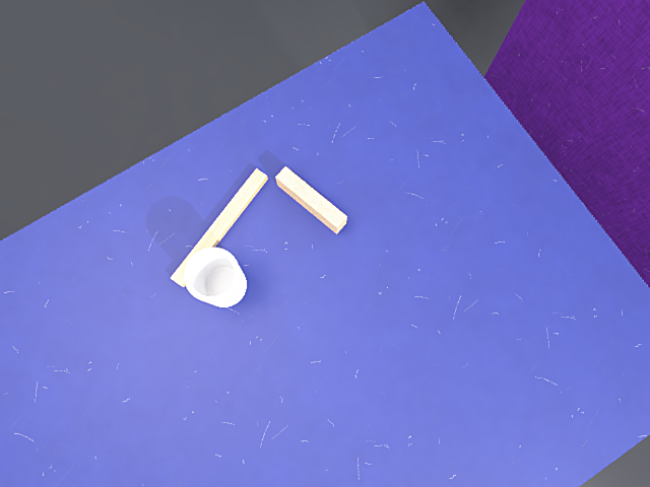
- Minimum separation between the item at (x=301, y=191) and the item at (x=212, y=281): 9.8 centimeters
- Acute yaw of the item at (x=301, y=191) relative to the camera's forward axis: 50 degrees
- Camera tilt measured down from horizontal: 76 degrees
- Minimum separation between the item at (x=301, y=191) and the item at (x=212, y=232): 1.4 centimeters
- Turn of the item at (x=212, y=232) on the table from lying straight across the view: 55 degrees
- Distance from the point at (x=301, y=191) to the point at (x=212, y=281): 13.6 centimeters
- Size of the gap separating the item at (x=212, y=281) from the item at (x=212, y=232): 1.0 centimeters
